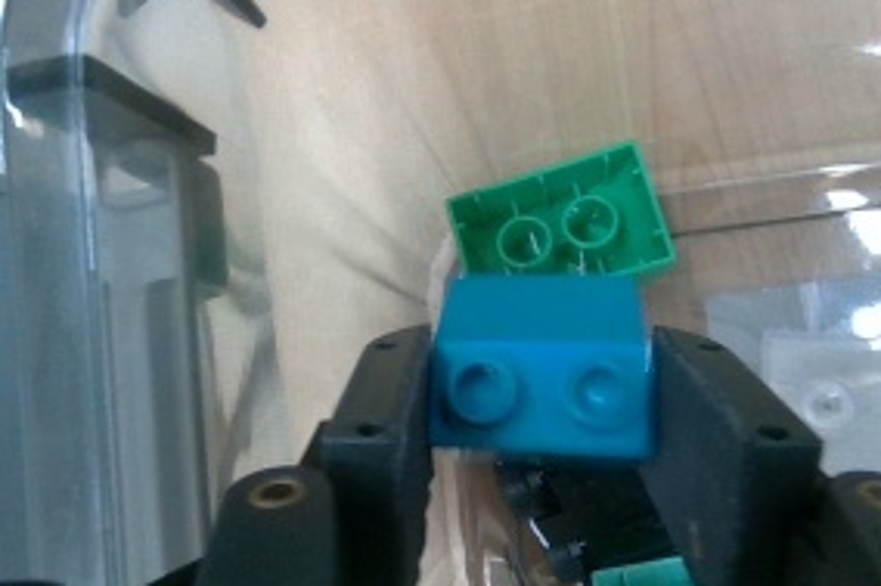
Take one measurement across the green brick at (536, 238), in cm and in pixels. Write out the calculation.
Real span ≈ 4.8 cm
Edges: (462, 263), (656, 200)
Apparent span = √((656 − 462)² + (263 − 200)²) = 204 px
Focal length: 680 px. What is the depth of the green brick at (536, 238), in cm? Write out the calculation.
Depth = focal length × real span / apparent span = 680 × 4.8 / 204 = 16.0 cm
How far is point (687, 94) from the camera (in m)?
0.185
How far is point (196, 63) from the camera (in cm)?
8.2
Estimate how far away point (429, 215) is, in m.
0.192
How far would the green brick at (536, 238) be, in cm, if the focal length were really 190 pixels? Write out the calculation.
Depth = focal length × real span / apparent span = 190 × 4.8 / 204 = 4.5 cm
